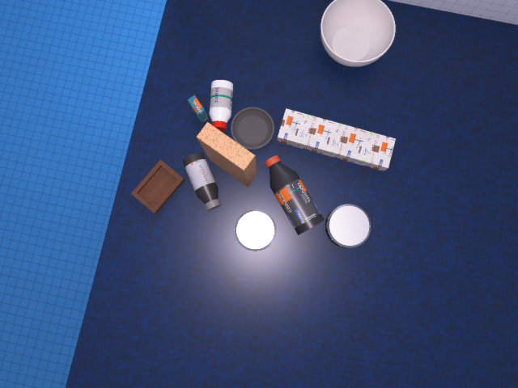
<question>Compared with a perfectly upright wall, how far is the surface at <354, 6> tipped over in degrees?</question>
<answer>23</answer>
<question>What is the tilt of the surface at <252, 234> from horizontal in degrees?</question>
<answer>0</answer>
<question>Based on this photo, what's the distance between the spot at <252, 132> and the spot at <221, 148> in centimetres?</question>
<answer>20</answer>
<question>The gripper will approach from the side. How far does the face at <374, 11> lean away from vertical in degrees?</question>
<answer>20</answer>
